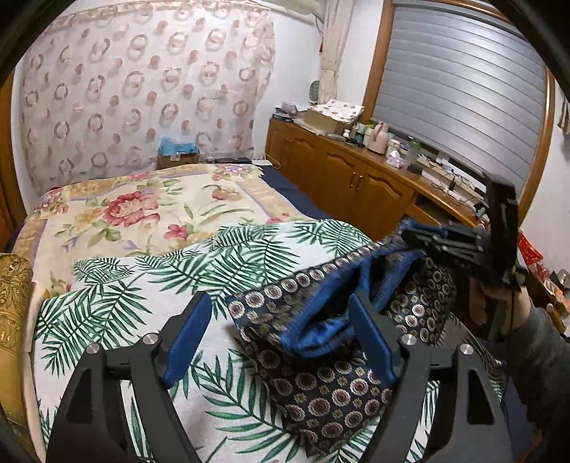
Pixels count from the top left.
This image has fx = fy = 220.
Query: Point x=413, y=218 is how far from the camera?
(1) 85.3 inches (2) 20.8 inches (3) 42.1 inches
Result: (3)
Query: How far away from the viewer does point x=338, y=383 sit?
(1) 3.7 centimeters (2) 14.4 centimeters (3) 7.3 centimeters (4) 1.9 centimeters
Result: (2)
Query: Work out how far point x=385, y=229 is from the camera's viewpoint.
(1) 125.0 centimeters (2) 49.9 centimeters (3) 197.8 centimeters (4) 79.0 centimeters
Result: (1)
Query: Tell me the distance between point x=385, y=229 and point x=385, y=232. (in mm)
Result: 16 millimeters
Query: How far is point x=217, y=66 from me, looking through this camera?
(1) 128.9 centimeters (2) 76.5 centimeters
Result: (1)
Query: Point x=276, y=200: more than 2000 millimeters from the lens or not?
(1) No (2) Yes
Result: (1)
